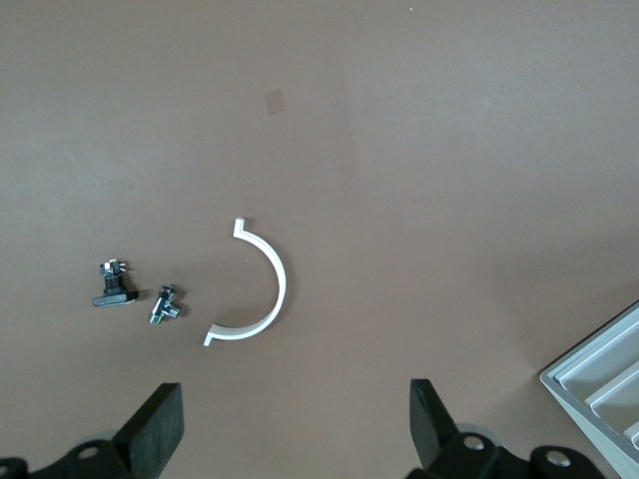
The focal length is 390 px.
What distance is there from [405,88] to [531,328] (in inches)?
15.64

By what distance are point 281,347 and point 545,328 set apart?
0.399 meters

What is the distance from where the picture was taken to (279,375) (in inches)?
23.31

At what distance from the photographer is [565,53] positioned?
510mm

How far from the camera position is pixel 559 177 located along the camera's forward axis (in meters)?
0.538

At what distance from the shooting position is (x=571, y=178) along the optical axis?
1.764 feet

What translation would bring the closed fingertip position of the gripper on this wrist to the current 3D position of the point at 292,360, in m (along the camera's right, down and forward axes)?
(-0.036, 0.115, 0.423)

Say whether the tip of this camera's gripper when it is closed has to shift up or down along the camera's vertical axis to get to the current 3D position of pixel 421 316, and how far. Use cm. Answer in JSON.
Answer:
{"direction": "down", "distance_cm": 4.6}

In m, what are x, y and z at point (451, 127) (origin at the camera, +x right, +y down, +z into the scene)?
(0.177, -0.160, 0.527)

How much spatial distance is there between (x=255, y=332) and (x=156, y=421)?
1.460 feet

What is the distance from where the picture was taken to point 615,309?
1.873 feet

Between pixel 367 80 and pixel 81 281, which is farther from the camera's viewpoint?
pixel 81 281

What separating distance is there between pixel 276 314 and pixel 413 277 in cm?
20.8

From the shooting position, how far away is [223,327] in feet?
1.886

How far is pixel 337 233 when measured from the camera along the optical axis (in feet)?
1.815

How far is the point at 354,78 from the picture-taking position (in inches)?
20.35

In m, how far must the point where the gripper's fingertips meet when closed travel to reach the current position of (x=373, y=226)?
0.405

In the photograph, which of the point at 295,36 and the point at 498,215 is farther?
the point at 498,215

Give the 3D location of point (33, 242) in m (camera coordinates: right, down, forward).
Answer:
(-0.422, -0.001, 0.559)

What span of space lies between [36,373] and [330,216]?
0.517 metres

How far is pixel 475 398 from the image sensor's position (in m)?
0.597

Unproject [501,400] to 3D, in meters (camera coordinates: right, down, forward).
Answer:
(0.279, 0.244, 0.597)

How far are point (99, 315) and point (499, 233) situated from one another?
603 millimetres

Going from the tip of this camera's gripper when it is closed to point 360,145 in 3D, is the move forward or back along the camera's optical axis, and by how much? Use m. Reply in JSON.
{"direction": "forward", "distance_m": 0.368}
